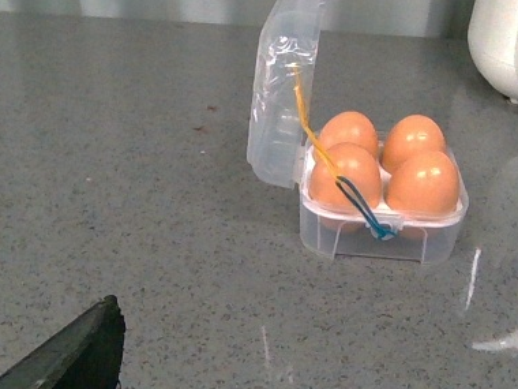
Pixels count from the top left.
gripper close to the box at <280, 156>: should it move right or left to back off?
right
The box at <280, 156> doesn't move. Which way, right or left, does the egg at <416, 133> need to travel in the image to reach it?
left
